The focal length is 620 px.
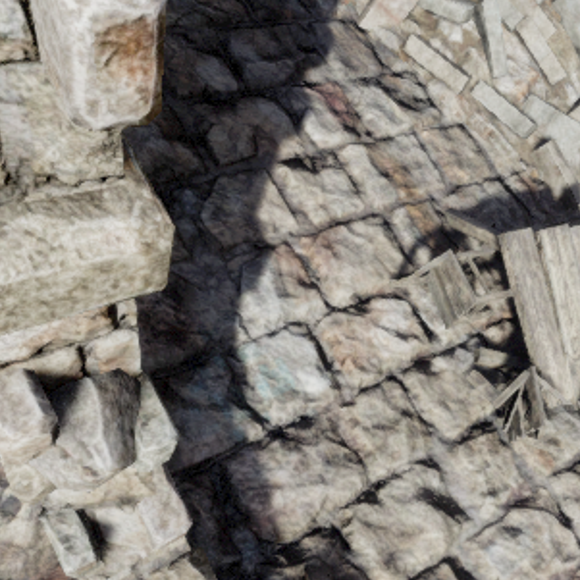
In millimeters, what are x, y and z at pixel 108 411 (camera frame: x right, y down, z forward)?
(-787, 565, 2943)

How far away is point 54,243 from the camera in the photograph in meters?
2.10

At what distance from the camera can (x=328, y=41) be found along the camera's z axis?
25.4ft

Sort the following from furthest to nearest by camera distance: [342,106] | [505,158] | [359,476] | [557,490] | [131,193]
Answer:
[505,158] > [342,106] > [557,490] > [359,476] > [131,193]

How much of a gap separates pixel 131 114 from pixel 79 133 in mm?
330

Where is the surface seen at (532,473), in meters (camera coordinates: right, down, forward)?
(2.42, 1.82, 5.65)

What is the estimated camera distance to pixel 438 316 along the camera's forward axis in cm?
630

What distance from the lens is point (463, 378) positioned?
6008mm

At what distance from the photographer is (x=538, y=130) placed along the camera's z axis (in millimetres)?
7906

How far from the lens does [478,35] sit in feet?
26.1

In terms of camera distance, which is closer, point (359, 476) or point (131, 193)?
point (131, 193)

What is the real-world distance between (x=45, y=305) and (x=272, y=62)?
5687 millimetres

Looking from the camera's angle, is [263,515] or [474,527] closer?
[263,515]

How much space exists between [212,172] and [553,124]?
14.8 feet

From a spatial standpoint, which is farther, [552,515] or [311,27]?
[311,27]

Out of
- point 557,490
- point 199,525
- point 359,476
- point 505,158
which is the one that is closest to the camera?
point 199,525

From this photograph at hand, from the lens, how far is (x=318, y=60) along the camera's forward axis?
24.8ft

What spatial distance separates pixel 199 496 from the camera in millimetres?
4867

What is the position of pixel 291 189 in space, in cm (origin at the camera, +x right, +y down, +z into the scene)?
(8, -99, 656)

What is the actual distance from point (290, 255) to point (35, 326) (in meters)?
3.77

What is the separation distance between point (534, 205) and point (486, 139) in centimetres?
104

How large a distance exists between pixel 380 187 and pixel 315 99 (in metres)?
1.24

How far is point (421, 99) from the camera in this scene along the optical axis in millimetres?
7799
